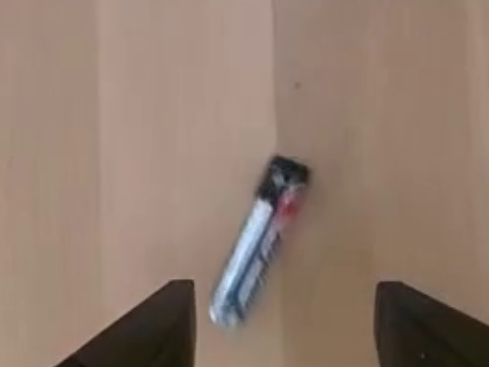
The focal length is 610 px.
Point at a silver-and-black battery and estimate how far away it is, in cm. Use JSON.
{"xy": [286, 174], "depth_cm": 15.1}
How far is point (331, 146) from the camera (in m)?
0.151
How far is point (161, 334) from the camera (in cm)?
7.9
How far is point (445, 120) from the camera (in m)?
0.147
